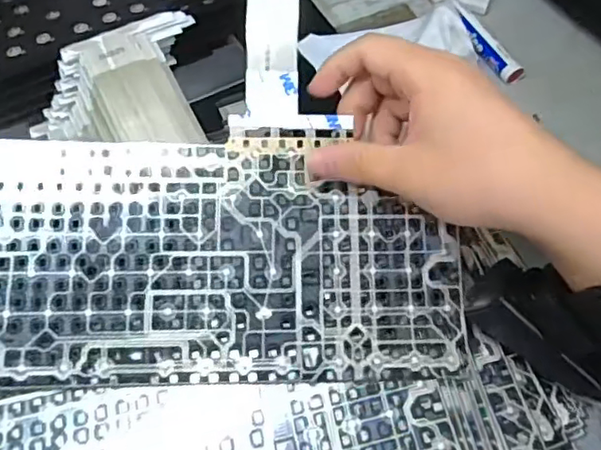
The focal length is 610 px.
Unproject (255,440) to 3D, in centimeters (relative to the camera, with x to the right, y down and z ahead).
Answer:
(-2.0, 9.7, 30.2)

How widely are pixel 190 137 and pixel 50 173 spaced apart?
0.261ft

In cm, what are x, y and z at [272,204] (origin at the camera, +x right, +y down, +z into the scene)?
(-1.4, -1.3, 32.2)

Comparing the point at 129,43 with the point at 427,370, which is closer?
the point at 427,370

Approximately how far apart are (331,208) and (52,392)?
0.160 meters

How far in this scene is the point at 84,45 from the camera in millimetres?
373

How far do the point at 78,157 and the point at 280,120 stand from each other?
107 millimetres

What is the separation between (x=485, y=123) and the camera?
265 mm

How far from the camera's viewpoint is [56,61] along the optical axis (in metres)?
0.376

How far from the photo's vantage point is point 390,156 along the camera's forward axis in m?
0.288

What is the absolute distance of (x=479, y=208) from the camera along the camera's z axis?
275mm

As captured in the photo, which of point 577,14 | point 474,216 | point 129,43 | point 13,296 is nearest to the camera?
point 474,216

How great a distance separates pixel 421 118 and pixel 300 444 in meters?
0.161

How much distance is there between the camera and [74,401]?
306 mm

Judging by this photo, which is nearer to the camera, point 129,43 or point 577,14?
point 129,43

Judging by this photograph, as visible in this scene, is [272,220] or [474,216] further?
[272,220]

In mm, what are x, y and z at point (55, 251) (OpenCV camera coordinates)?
(-122, 11, 312)

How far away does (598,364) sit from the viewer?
328 millimetres

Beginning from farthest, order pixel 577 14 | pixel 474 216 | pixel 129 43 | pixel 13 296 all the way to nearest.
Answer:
1. pixel 577 14
2. pixel 129 43
3. pixel 13 296
4. pixel 474 216

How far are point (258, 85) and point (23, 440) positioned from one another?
0.202 m

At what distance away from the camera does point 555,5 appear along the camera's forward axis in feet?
1.508

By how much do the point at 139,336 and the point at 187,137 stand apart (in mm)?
115

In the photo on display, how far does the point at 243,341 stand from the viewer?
0.315 m
